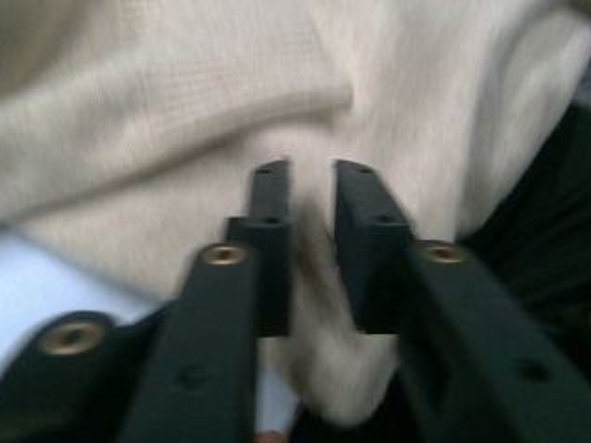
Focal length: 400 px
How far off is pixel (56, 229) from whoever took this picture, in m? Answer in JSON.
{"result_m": 0.140}
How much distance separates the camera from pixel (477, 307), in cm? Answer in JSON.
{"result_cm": 6.6}
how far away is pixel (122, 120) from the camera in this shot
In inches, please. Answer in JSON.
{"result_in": 5.8}
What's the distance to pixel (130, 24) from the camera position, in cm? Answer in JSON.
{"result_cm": 16.0}
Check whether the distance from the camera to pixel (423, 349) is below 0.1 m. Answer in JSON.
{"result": true}
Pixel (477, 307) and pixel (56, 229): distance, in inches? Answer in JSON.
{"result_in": 5.4}
